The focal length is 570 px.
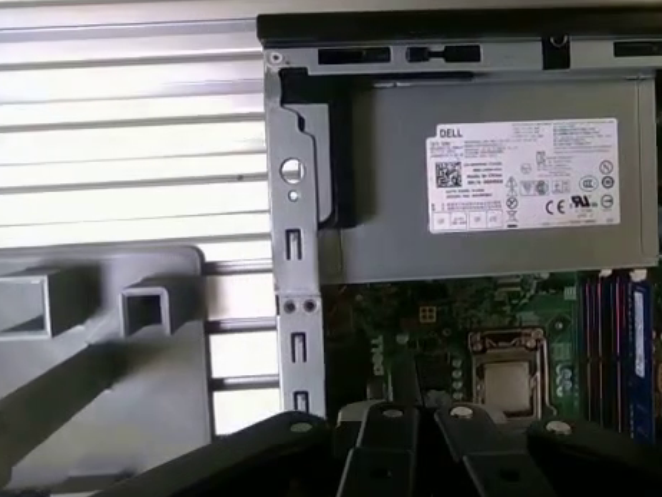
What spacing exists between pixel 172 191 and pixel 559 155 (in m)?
0.25

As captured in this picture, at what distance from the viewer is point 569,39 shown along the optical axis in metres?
0.20

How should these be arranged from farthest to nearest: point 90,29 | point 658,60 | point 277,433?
point 90,29
point 658,60
point 277,433

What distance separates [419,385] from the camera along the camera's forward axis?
147mm

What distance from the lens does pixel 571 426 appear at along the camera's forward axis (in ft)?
0.37

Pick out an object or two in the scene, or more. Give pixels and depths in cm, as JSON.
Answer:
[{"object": "processor socket", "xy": [507, 373], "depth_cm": 36.7}]

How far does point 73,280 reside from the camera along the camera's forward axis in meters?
0.37

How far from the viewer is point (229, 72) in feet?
1.21

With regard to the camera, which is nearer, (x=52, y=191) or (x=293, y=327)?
(x=293, y=327)

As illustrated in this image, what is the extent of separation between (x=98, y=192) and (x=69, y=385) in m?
0.12

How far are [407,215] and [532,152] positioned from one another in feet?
0.18

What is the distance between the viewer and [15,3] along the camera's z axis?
0.37 m

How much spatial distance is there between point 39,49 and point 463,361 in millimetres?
342

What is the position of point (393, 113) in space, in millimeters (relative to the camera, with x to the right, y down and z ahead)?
(24, -52, 217)

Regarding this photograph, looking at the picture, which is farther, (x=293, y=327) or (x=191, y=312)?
(x=191, y=312)

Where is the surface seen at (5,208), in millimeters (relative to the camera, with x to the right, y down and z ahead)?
(-213, -27, 382)

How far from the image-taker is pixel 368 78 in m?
0.21

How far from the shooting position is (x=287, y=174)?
0.679 feet
